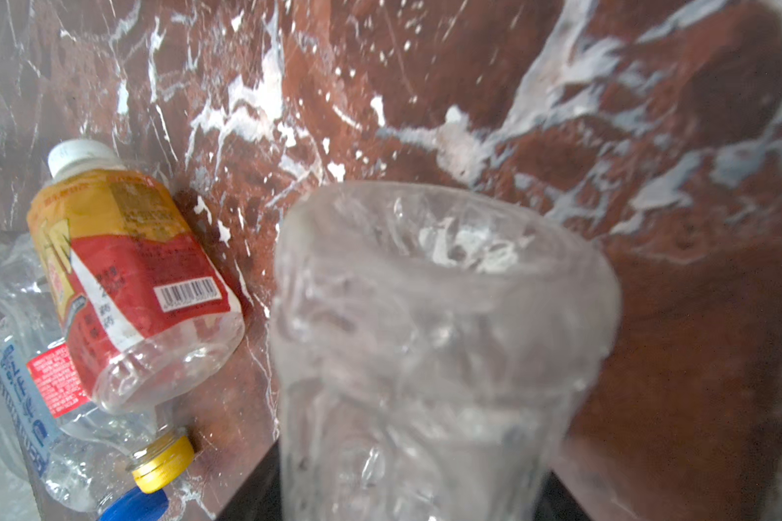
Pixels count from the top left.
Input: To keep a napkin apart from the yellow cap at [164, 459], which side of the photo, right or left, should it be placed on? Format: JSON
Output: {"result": "right"}
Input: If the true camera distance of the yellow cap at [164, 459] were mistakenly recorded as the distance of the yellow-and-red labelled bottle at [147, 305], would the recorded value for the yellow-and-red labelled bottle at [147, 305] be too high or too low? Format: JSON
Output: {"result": "too high"}
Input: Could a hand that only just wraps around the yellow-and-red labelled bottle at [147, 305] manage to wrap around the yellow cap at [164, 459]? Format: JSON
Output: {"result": "yes"}
